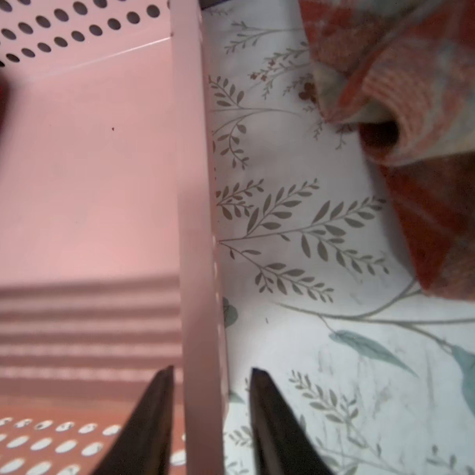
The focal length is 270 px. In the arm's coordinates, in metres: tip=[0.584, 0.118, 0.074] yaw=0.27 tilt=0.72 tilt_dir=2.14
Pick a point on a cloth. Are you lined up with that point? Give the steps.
Cloth: pixel (470, 86)
Where the gripper would land, going straight down: (218, 385)
Gap right in the picture ≈ 0.081 m
Gap up in the picture ≈ 0.087 m
Picture right, in the arm's axes = (cos(yaw), sin(yaw)) = (cos(0.27), sin(0.27)) = (0.964, 0.267)
Picture up, in the arm's axes = (-sin(yaw), cos(yaw)) = (-0.267, 0.964)
Move = gap right · picture right + gap up · picture up = 0.081 · (0.964, 0.267) + 0.087 · (-0.267, 0.964) = (0.055, 0.105) m
New position = tip + move = (0.584, 0.118) + (0.055, 0.105) = (0.639, 0.223) m
Distance to move = √(0.055² + 0.105²) = 0.119 m
Lined up (within 0.02 m)? 0.119 ≥ 0.02, so no
